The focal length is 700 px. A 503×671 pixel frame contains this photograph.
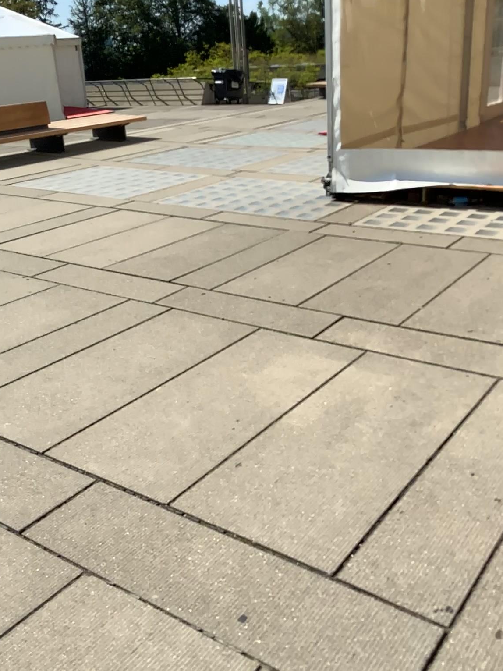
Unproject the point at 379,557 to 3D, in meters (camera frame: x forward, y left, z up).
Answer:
(2.33, -0.43, -0.75)

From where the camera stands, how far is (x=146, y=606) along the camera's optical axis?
2204 mm

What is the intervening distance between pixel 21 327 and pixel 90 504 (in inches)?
82.4

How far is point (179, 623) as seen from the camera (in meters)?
2.13

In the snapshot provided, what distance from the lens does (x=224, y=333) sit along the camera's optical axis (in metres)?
4.28

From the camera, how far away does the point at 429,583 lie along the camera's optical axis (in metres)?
2.21

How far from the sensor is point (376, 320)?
4.36 metres

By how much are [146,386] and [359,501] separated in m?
1.47

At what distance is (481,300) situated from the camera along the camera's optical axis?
15.1 feet

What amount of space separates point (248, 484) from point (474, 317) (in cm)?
221

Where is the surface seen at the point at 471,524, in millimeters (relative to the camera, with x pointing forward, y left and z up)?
(2471, -791, -678)

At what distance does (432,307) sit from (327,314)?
2.29 ft

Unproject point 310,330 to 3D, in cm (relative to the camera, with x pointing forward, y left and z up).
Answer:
(424, -36, 3)

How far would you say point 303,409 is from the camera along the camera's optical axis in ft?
11.0

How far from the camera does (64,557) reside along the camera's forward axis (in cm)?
245

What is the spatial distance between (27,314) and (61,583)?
2751 mm

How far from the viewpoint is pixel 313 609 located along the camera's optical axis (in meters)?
2.14

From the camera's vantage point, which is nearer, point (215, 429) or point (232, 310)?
point (215, 429)

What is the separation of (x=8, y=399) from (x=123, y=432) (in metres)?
0.75

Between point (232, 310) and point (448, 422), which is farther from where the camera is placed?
point (232, 310)
